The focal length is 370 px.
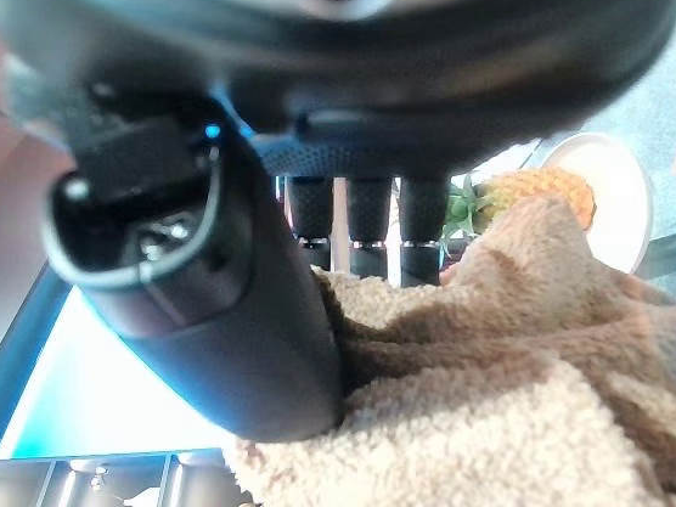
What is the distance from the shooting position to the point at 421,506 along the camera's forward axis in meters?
0.06

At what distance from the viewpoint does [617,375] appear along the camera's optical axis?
2.69 inches

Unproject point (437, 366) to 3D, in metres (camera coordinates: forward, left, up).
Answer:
(0.072, -0.020, -0.022)

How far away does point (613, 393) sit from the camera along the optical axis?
6.6 cm

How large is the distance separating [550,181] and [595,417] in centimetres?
39.1

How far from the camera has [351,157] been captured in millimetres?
75

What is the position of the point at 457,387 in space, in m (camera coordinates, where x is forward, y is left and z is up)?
(0.068, -0.023, -0.025)

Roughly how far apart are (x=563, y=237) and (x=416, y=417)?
0.177ft

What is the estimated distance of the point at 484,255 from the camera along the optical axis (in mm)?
86

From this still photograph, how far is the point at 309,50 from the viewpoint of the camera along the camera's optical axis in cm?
4.5

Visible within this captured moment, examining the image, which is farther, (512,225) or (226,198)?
(512,225)

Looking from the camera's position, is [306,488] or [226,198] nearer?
[226,198]

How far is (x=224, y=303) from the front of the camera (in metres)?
0.05

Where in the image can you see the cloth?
(495, 365)

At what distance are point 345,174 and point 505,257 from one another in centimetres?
4.1

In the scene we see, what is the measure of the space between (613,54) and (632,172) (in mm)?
386

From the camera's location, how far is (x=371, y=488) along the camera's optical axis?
0.07 m

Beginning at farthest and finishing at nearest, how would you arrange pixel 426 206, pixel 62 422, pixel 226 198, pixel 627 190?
pixel 62 422, pixel 627 190, pixel 426 206, pixel 226 198
